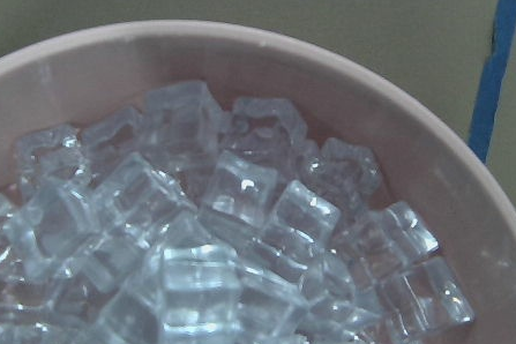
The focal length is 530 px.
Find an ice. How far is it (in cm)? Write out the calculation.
Position in the image: (50, 152)
Opposite edges: (18, 168), (82, 152)
Size in pixels = √((82 − 18)² + (168 − 152)²) = 66 px
True size ≈ 2.1 cm
Distance from the camera = focal length × true size / size in pixels = 530 × 2.1 / 66 = 16.9 cm
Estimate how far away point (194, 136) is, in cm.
17.8
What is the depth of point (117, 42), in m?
0.129
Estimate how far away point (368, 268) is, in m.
0.181
